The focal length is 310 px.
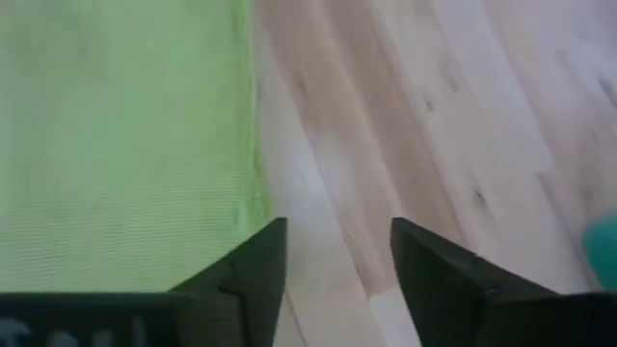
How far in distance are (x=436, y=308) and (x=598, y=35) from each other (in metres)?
0.33

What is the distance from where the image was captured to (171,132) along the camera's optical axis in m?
0.19

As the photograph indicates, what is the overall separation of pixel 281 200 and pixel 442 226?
10.9 cm

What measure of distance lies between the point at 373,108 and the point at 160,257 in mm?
163

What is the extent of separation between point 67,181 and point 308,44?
170 millimetres

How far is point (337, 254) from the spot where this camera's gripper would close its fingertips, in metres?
0.09

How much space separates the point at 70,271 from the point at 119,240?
27mm

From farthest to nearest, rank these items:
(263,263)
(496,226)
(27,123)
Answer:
(496,226) → (27,123) → (263,263)

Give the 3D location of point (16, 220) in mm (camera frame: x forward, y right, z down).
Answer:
(165, -156, 24)

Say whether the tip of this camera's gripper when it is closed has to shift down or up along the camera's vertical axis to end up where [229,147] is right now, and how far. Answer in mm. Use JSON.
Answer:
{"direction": "up", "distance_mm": 35}

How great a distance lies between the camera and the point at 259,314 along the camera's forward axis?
0.07 m

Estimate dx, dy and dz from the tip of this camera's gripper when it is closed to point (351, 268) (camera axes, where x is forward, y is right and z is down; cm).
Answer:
(8.3, 1.5, 3.9)

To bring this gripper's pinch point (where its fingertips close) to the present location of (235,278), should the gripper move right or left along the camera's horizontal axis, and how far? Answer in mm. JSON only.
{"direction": "left", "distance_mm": 25}

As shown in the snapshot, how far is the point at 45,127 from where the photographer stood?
0.18 metres

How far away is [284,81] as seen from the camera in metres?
0.21

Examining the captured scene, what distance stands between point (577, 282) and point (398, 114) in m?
0.17

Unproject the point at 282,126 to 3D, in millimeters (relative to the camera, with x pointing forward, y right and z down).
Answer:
(201, -17, -31)

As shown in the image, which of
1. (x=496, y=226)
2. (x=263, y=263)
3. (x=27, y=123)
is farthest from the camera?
(x=496, y=226)

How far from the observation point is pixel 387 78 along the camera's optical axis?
0.22 metres

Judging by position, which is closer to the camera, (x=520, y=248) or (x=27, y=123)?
(x=27, y=123)

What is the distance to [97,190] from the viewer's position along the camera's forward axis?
6.87 inches

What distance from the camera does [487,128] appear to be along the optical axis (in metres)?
0.23

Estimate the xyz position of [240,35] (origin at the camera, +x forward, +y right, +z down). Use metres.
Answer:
(0.207, -0.046, -0.093)

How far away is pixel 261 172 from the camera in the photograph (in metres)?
0.19

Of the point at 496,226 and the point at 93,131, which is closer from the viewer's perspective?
the point at 93,131

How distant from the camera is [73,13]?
7.48 inches
